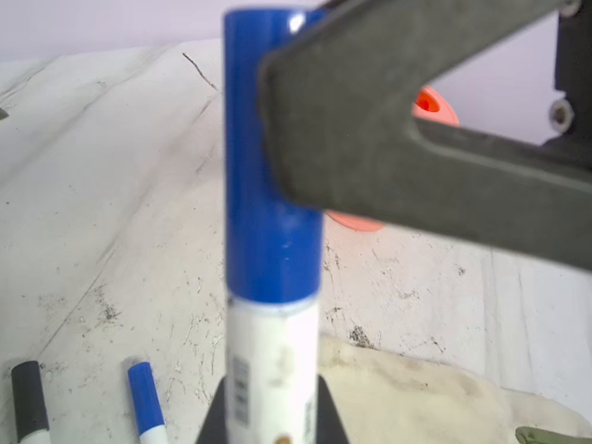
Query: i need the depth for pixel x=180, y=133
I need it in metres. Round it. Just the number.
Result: 0.38
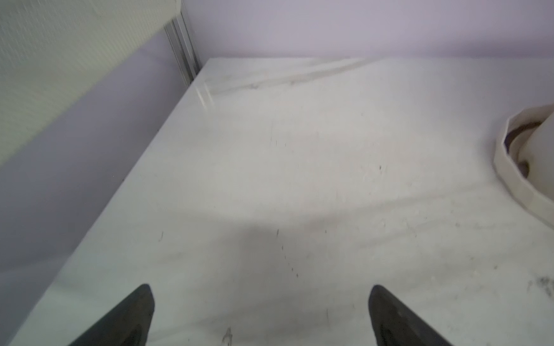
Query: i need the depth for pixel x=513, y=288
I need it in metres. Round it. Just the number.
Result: 0.17
